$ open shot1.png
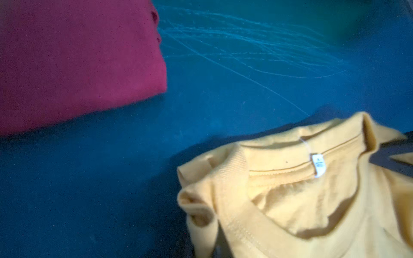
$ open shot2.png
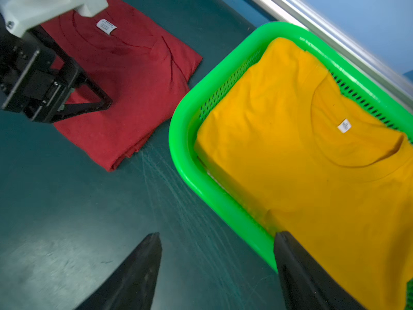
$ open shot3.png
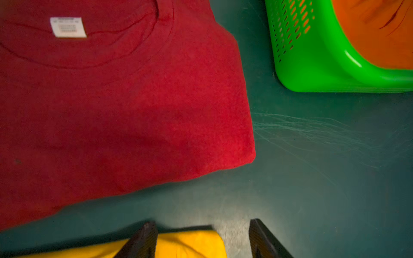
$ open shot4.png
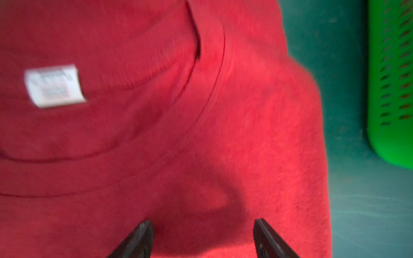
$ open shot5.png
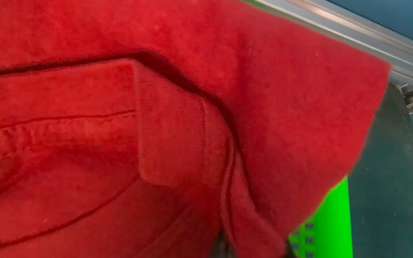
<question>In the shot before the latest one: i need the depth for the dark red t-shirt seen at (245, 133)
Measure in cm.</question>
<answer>Roughly 10.8 centimetres.</answer>
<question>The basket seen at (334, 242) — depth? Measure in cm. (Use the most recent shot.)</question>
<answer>That's 17.9 centimetres.</answer>
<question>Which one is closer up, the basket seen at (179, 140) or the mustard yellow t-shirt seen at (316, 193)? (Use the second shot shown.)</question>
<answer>That's the basket.</answer>
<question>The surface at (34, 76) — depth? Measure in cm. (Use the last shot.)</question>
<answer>Around 11.4 centimetres.</answer>
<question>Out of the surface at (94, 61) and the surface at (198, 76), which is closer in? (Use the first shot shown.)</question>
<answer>The surface at (94, 61) is the nearer one.</answer>
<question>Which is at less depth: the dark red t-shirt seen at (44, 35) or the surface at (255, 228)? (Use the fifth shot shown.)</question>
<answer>Looks like the surface at (255, 228).</answer>
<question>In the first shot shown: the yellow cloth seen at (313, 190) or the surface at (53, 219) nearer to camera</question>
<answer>The surface at (53, 219), I think.</answer>
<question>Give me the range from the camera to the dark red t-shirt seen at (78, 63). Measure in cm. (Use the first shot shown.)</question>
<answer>Maybe 7.2 centimetres.</answer>
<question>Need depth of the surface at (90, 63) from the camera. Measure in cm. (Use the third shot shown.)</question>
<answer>Looks like 14.9 centimetres.</answer>
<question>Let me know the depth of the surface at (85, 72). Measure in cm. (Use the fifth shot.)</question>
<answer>Close to 11.4 centimetres.</answer>
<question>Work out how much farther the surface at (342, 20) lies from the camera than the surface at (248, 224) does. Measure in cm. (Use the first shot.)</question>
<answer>Roughly 7.4 centimetres farther from the camera.</answer>
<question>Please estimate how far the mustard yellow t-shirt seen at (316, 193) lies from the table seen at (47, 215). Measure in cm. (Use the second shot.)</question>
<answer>The distance is about 36.0 centimetres.</answer>
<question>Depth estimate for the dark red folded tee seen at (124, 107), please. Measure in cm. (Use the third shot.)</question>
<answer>Its depth is about 15.1 centimetres.</answer>
